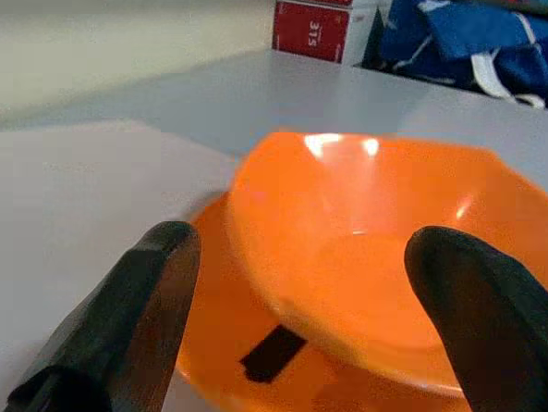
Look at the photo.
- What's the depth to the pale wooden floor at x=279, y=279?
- I can't spot any pale wooden floor.
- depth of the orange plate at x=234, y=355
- 6.7 inches.
